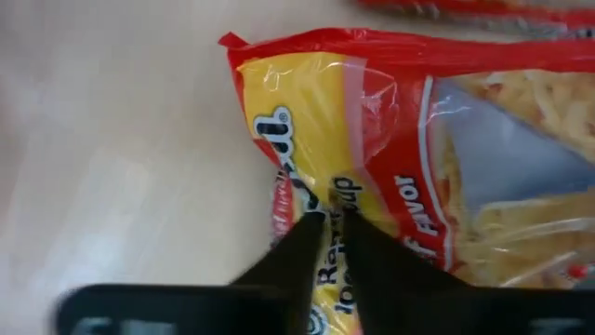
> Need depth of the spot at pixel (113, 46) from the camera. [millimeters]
105 mm
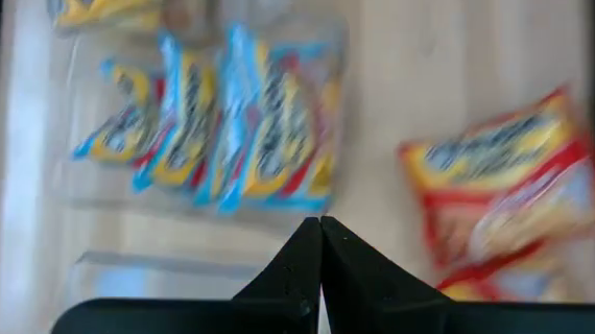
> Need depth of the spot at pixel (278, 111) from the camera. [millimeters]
238 mm
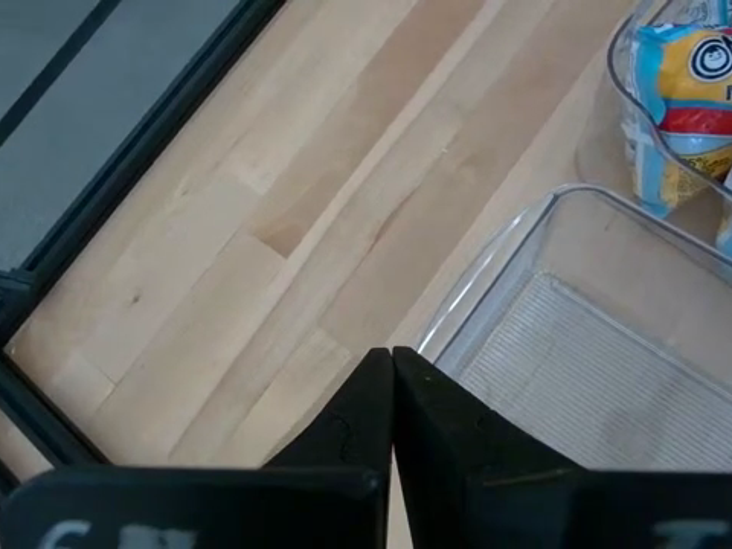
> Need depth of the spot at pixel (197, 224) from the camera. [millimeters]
372 mm
